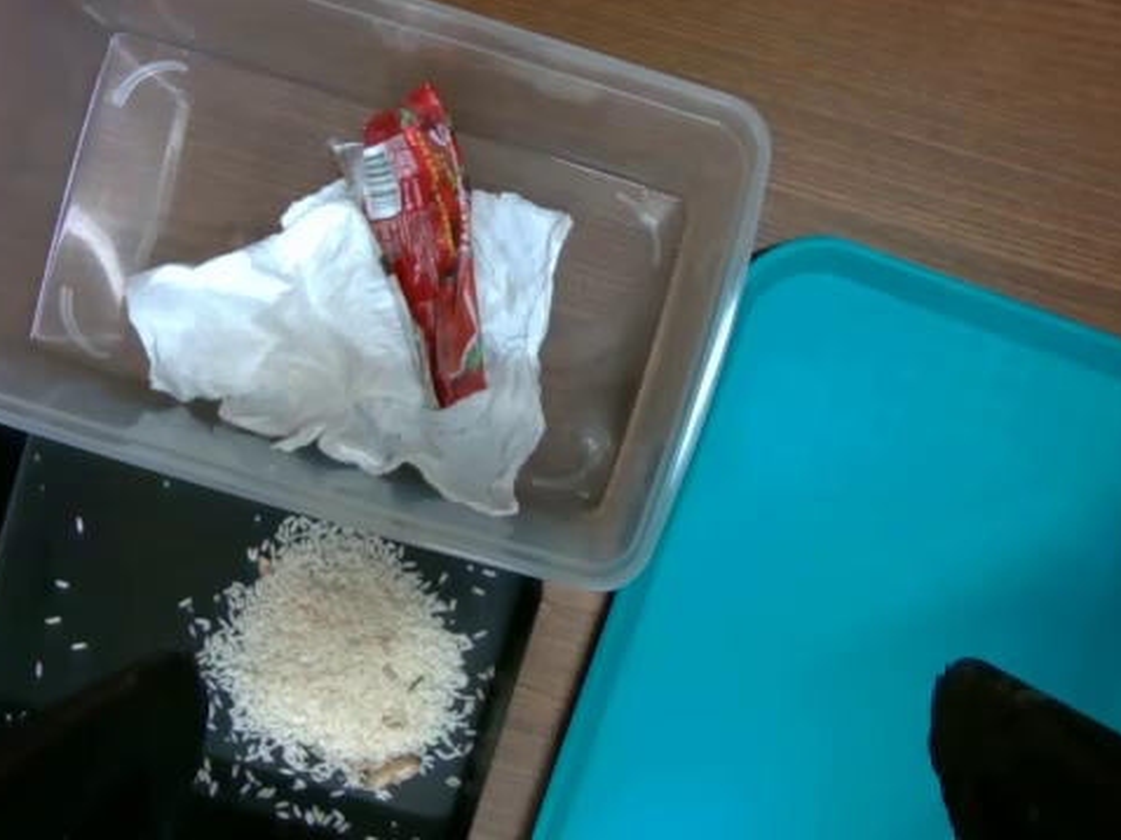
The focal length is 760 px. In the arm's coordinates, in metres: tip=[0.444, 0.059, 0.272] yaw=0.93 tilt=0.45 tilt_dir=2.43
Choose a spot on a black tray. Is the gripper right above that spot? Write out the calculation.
Black tray: at (45, 512)
Where the gripper would land: (552, 483)
Error right in the image ≈ -0.245 m
Error up in the image ≈ -0.016 m
Image right, in the arm's axes = (cos(yaw), sin(yaw)) = (cos(0.93), sin(0.93)) = (0.598, 0.802)
Image up, in the arm's axes = (-sin(yaw), cos(yaw)) = (-0.802, 0.598)
Move = error right × image right + error up × image up = -0.245 × (0.598, 0.802) + (-0.016) × (-0.802, 0.598) = (-0.134, -0.206) m
Goal = tip + move = (0.444, 0.059) + (-0.134, -0.206) = (0.310, -0.147) m
Distance to move = √((-0.134)² + (-0.206)²) = 0.246 m
Lined up (within 0.02 m)? 0.246 ≥ 0.02, so no
